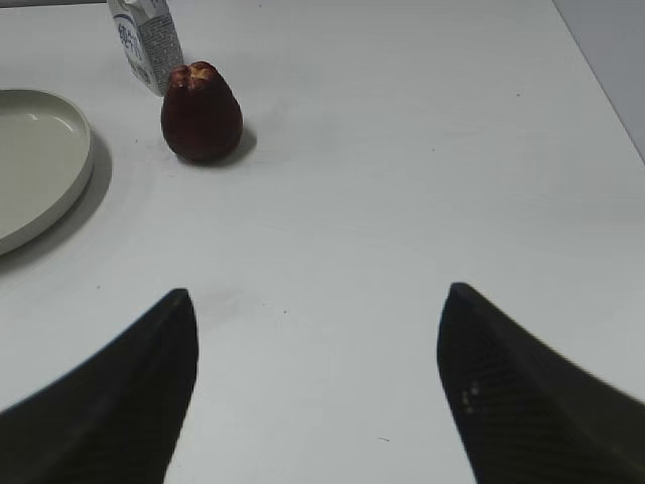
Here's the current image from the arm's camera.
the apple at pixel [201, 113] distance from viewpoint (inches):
17.1
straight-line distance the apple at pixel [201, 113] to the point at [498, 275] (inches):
11.2
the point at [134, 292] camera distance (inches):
15.3
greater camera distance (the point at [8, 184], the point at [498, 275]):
point at [8, 184]
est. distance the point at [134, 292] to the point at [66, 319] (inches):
2.0
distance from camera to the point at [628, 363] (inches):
13.3
